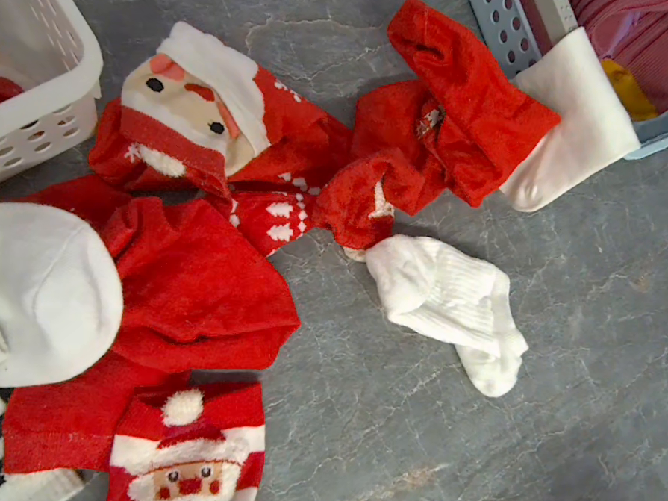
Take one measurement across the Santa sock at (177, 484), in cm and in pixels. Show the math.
Real span ≈ 7.3 cm
Endpoints: (110, 480), (257, 489)
Span in pixels = √((257 − 110)² + (489 − 480)²) = 147 px
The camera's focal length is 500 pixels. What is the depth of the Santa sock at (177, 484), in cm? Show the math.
Distance = focal length × real span ÷ span in pixels = 500 × 7.3 ÷ 147 = 24.8 cm
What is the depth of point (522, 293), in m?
0.363
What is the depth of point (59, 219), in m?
0.221
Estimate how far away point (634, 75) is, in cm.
39.3
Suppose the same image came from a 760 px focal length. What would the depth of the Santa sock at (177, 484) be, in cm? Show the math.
Distance = focal length × real span ÷ span in pixels = 760 × 7.3 ÷ 147 = 37.7 cm
